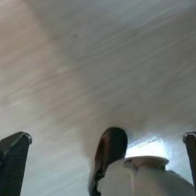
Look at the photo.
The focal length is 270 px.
In this image, the depth of the pale wood-grain floor at (40, 54) is roughly 25 in.
The vector from the pale wood-grain floor at (40, 54) to point (0, 169) has a length of 22 in.
In camera coordinates, point (139, 134) has a depth of 25 in.
The range from the camera to point (0, 169) is 3 in.
Measured from the camera, the farther of point (12, 189) and point (98, 162) is point (98, 162).
In this image, the depth of point (124, 97) is roughly 25 in.
The distance from the camera to point (53, 95) comes out to 25 in.
The range from the camera to point (73, 122) is 25 in.
